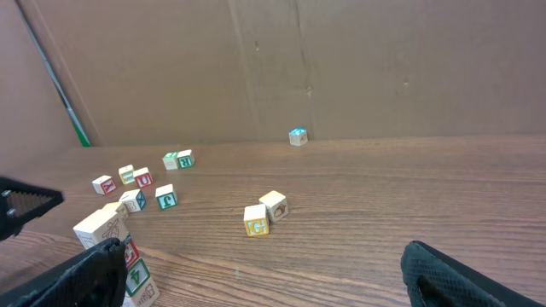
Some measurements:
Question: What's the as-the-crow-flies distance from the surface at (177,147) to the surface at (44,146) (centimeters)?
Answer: Roughly 53.4 cm in a straight line.

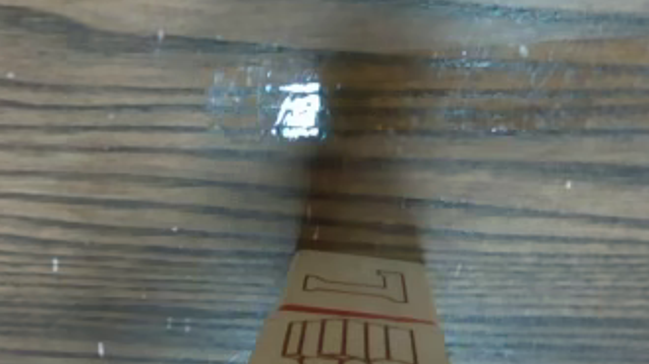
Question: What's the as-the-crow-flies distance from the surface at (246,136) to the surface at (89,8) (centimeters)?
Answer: Roughly 4.2 cm in a straight line.

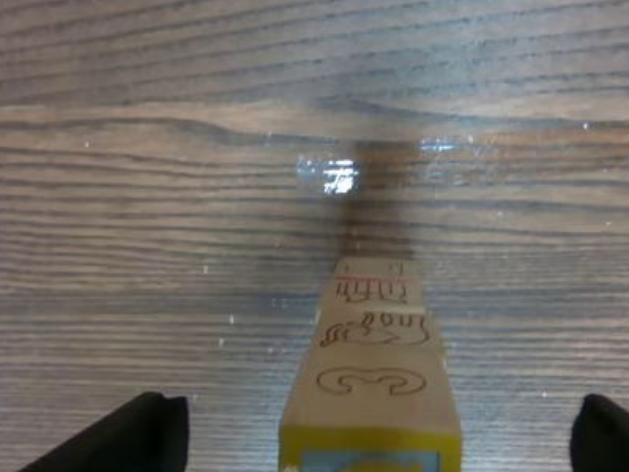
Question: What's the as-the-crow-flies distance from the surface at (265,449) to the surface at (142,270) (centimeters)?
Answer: Roughly 9.0 cm in a straight line.

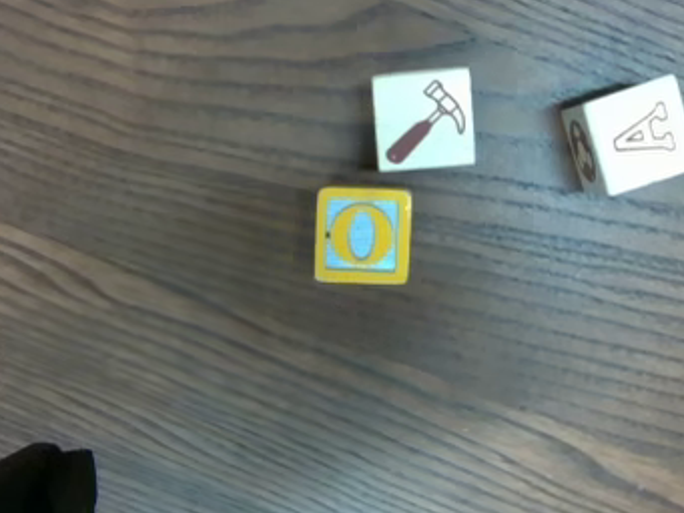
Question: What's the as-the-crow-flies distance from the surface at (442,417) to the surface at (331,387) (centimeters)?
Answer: Roughly 4.3 cm in a straight line.

